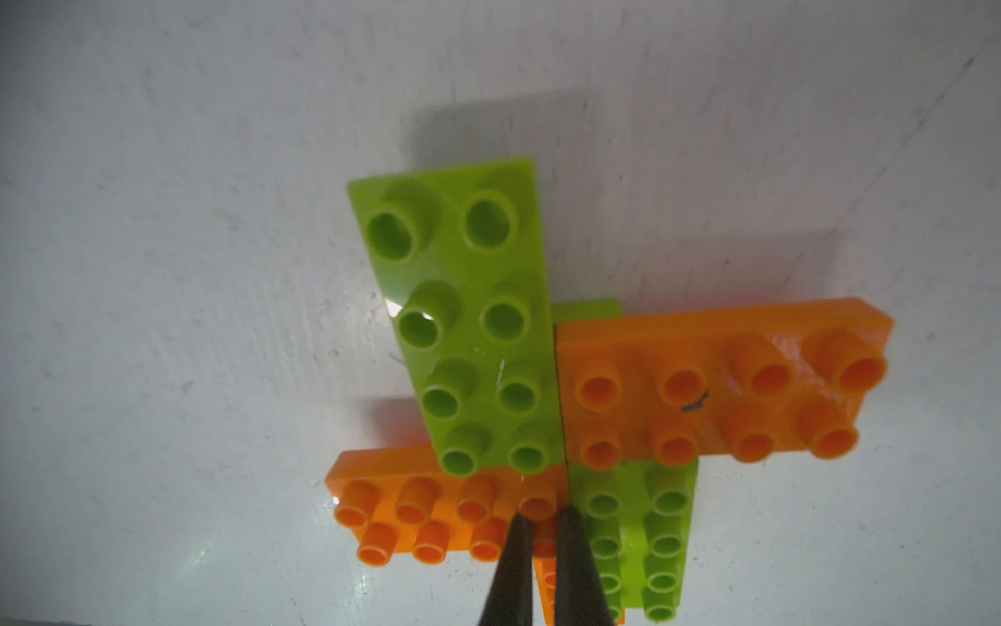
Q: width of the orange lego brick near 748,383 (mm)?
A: Around 30 millimetres
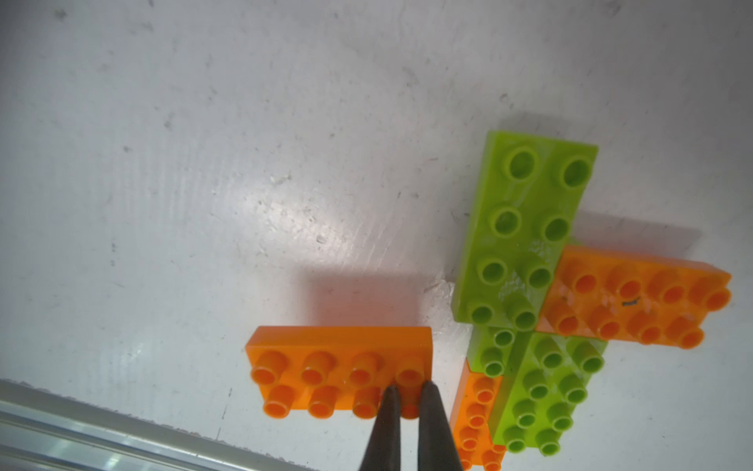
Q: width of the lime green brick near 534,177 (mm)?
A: Around 33 millimetres
